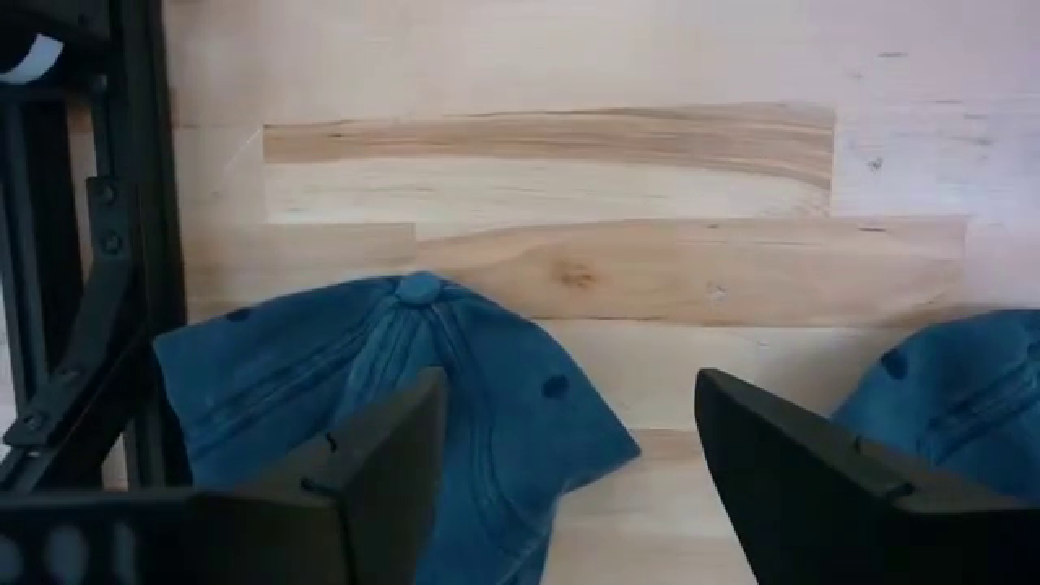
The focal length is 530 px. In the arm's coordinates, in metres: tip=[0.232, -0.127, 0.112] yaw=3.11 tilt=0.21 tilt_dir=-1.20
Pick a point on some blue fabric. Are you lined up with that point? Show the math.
Blue fabric: at (280, 366)
Spot straight below the gripper: (572, 295)
Error right in the picture ≈ -0.120 m
Error up in the picture ≈ -0.026 m
Picture right, in the arm's axes = (cos(yaw), sin(yaw)) = (cos(3.11), sin(3.11)) = (-1.000, 0.032)
Picture up, in the arm's axes = (-sin(yaw), cos(yaw)) = (-0.032, -1.000)
Move = error right · picture right + error up · picture up = -0.120 · (-1.000, 0.032) + (-0.026) · (-0.032, -1.000) = (0.121, 0.022) m
Target = tip + move = (0.232, -0.127) + (0.121, 0.022) = (0.353, -0.105) m
Length of the move = √(0.121² + 0.022²) = 0.123 m
Lined up (within 0.02 m)? 0.123 ≥ 0.02, so no
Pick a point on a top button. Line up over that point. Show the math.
Top button: at (420, 285)
Spot straight below the gripper: (572, 295)
Error right in the picture ≈ -0.064 m
Error up in the picture ≈ 0.006 m
Picture right, in the arm's axes = (cos(yaw), sin(yaw)) = (cos(3.11), sin(3.11)) = (-1.000, 0.032)
Picture up, in the arm's axes = (-sin(yaw), cos(yaw)) = (-0.032, -1.000)
Move = error right · picture right + error up · picture up = -0.064 · (-1.000, 0.032) + 0.006 · (-0.032, -1.000) = (0.064, -0.008) m
Target = tip + move = (0.232, -0.127) + (0.064, -0.008) = (0.296, -0.135) m
Length of the move = √(0.064² + (-0.008)²) = 0.064 m
Lined up before moving (within 0.02 m)? 0.064 ≥ 0.02, so no
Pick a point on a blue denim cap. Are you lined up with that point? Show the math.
Blue denim cap: at (944, 403)
Spot straight below the gripper: (572, 295)
Error right in the picture ≈ 0.133 m
Error up in the picture ≈ -0.033 m
Picture right, in the arm's axes = (cos(yaw), sin(yaw)) = (cos(3.11), sin(3.11)) = (-1.000, 0.032)
Picture up, in the arm's axes = (-sin(yaw), cos(yaw)) = (-0.032, -1.000)
Move = error right · picture right + error up · picture up = 0.133 · (-1.000, 0.032) + (-0.033) · (-0.032, -1.000) = (-0.132, 0.037) m
Target = tip + move = (0.232, -0.127) + (-0.132, 0.037) = (0.100, -0.090) m
Length of the move = √((-0.132)² + 0.037²) = 0.137 m
Lined up (within 0.02 m)? 0.137 ≥ 0.02, so no
